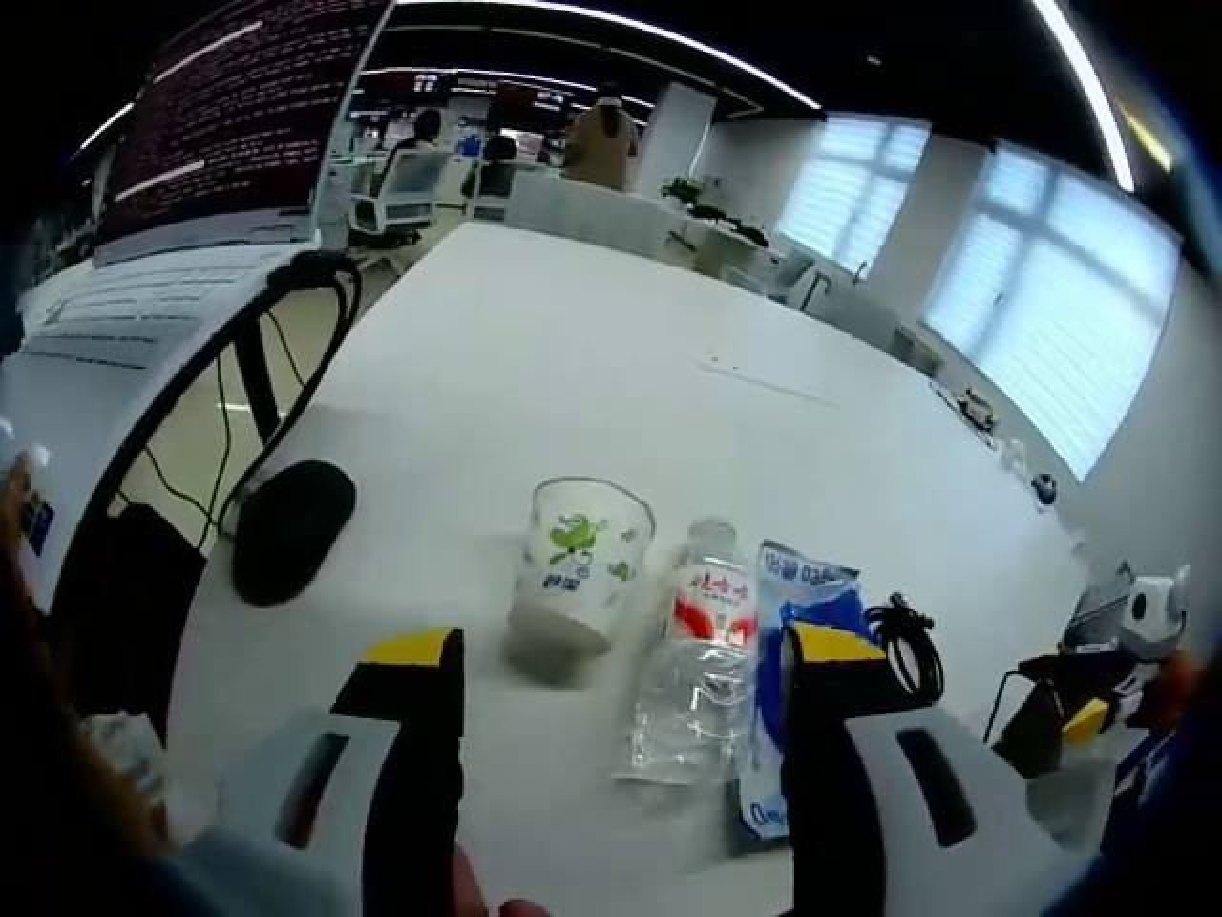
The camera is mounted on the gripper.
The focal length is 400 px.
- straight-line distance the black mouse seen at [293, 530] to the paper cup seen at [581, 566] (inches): 6.5
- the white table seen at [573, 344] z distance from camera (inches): 18.4
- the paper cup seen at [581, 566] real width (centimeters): 5.8
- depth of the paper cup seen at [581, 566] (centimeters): 18.0
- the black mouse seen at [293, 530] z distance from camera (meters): 0.167
